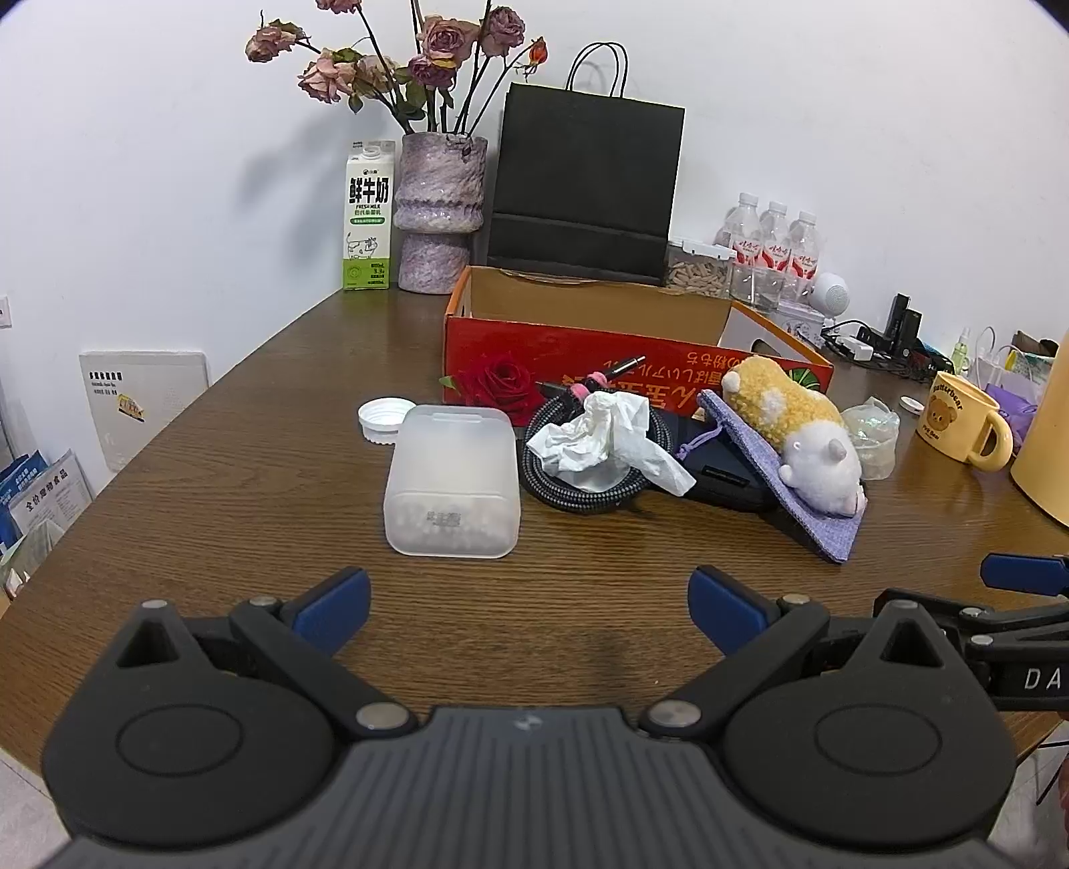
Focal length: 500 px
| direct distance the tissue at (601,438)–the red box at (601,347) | 10.6 centimeters |
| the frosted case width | 6.3 centimeters |
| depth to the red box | 36.2 centimeters |
